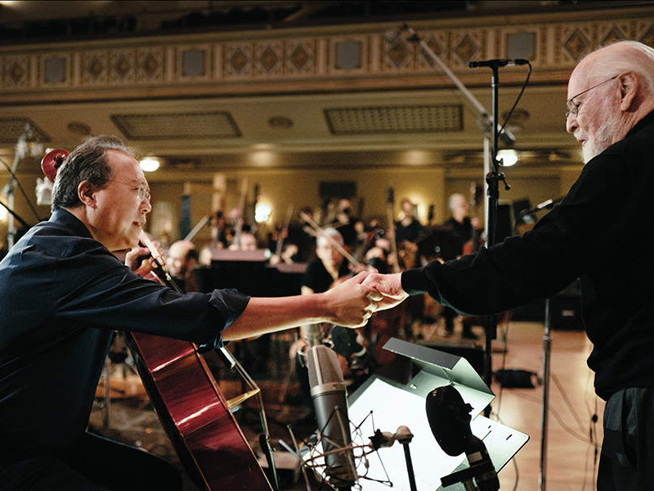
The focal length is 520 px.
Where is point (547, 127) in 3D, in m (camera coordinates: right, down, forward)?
(4.24, -2.27, 9.94)

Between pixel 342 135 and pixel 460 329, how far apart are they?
15.7ft

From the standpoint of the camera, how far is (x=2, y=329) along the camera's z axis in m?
1.45

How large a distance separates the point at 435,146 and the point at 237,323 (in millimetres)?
9922

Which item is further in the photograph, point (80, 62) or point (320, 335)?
point (80, 62)

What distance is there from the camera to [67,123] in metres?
11.4

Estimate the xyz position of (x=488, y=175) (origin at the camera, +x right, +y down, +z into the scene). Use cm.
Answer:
(84, -36, 270)

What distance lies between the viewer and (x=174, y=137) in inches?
459

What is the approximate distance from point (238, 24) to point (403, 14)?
318 cm

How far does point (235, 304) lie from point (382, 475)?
70cm

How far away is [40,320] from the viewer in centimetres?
144

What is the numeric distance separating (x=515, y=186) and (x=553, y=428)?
9.21 meters

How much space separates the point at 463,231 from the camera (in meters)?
6.99

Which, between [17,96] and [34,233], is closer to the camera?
[34,233]

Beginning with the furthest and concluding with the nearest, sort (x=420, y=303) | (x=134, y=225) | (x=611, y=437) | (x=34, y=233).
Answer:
(x=420, y=303) > (x=134, y=225) > (x=34, y=233) > (x=611, y=437)

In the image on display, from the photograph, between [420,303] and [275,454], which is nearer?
[275,454]

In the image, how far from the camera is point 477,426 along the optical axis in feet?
4.96

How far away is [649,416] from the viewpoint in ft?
4.03

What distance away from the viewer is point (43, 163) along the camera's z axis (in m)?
2.14

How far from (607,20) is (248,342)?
782 centimetres

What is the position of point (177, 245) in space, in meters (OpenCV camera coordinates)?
(-1.76, 0.00, 6.22)

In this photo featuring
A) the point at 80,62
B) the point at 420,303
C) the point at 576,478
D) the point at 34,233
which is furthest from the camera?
the point at 80,62

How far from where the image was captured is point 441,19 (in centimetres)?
913
